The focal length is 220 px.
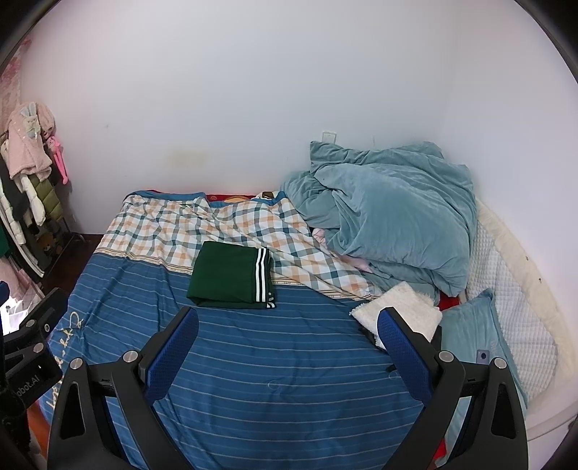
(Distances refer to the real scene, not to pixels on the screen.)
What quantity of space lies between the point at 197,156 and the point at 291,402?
1.38 m

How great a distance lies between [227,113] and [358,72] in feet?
2.67

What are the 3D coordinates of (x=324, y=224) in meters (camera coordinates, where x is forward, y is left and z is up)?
(1.099, -0.168, 0.101)

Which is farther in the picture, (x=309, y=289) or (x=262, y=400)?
(x=309, y=289)

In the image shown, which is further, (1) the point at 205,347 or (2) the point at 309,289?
(2) the point at 309,289

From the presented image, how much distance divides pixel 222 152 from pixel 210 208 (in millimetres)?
390

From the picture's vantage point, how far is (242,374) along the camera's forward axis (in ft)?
1.89

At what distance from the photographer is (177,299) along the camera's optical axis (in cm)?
72.7

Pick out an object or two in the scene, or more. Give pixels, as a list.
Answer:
- crumpled teal duvet (390, 213)
- teal pillow (477, 336)
- white fluffy folded cloth (401, 309)

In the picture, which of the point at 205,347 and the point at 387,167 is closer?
the point at 205,347

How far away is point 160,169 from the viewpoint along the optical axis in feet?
4.11

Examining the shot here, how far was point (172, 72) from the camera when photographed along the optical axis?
2.774ft

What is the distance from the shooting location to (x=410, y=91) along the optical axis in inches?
39.68

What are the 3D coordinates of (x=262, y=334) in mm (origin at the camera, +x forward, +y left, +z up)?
(695, 92, -297)

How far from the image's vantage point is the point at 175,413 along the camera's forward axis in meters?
0.43

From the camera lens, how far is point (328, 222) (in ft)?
3.57

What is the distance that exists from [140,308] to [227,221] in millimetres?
611

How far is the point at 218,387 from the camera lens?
0.53 metres
